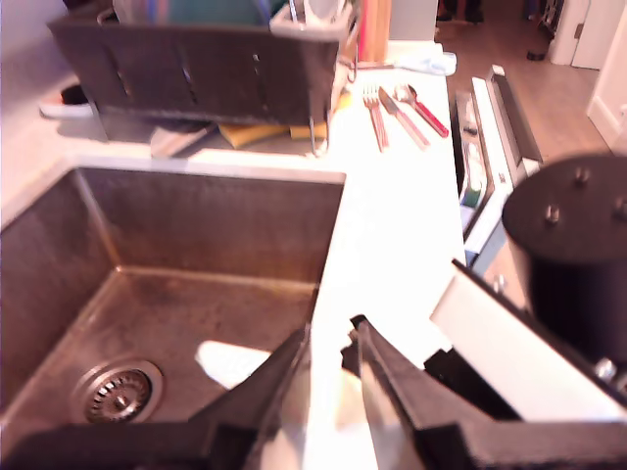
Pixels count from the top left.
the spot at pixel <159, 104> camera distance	53.5 cm.
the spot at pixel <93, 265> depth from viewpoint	63.0 cm.
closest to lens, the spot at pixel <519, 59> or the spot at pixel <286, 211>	The spot at pixel <286, 211>.
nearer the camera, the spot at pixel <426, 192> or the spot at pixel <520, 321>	The spot at pixel <520, 321>.
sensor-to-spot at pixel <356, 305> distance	37.3 cm.
